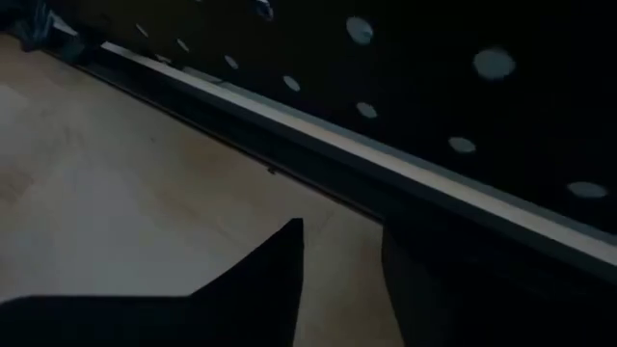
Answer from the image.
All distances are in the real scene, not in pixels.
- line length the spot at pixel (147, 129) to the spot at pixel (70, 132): 7.0 cm
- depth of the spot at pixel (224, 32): 11.5 cm
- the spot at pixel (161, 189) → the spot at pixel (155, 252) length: 3.8 cm
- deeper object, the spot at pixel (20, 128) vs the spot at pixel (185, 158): The spot at pixel (20, 128)
